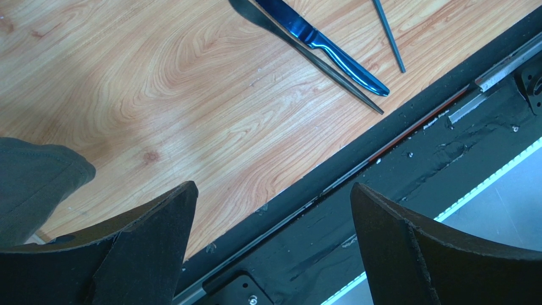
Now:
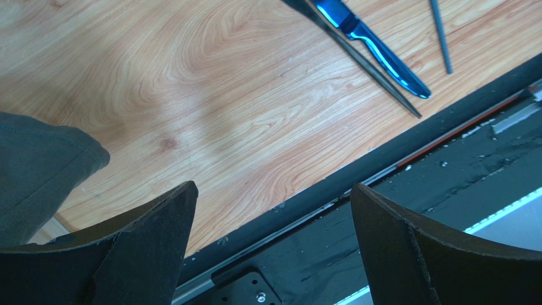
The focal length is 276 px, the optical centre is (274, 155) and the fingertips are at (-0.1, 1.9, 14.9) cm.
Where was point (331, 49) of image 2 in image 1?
[295, 59]
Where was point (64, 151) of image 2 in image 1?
[51, 166]
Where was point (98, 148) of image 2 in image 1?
[83, 162]
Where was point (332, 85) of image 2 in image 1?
[300, 91]
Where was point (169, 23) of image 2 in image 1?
[144, 45]
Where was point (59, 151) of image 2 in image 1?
[47, 166]
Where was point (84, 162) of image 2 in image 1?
[71, 174]
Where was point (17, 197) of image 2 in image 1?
[9, 205]
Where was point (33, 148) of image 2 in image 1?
[21, 165]
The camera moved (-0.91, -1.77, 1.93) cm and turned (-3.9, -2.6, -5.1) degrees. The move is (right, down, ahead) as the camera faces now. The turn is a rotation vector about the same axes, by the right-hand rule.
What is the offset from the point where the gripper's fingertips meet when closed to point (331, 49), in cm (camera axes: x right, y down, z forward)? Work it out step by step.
Same point in image 1: (295, 59)
Lens distortion: small
With the camera's turn undone = (295, 59) rotated by (3.9, 2.6, 5.1) degrees = (318, 40)
Disparity in x = 318 - 331 = -13 px
Pixels from centre = 318 - 274 = 44 px
Depth = (focal length · move right - pixels from centre · move ahead) / disparity = (276 · (-0.91) - 44 · 1.93) / (-13) = (-251.16 - 84.92) / (-13) = -336.08 / (-13) = 25.9 cm
Right of the camera = (x - centre x) · depth / focal length = (331 - 274) · 25.9 / 276 = 5.3 cm
Down from the camera = (y - centre y) · depth / focal length = (49 - 155) · 25.9 / 276 = -9.9 cm
From the fingertips = (right, down, depth) - fingertips = (5.3, -9.9, 25.9) - (-0.1, 1.9, 14.9) = (5.4, -11.8, 11.0) cm
Between the fingers? no
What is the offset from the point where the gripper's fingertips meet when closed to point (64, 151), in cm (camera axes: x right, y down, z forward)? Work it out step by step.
Same point in image 1: (51, 166)
Lens distortion: small
With the camera's turn undone = (51, 166) rotated by (3.9, 2.6, 5.1) degrees = (71, 128)
Disparity in y = 128 - 151 = -23 px
Pixels from centre = 128 - 155 = -27 px
Depth = (focal length · move down - pixels from centre · move ahead) / disparity = (276 · (-1.77) - (-27) · 1.93) / (-23) = (-488.52 - (-52.11)) / (-23) = -436.41 / (-23) = 19.0 cm
Right of the camera ≈ -14.7 cm
Down from the camera ≈ -0.2 cm
From the fingertips = (right, down, depth) - fingertips = (-14.7, -0.2, 19.0) - (-0.1, 1.9, 14.9) = (-14.6, -2.1, 4.1) cm
Between the fingers? no
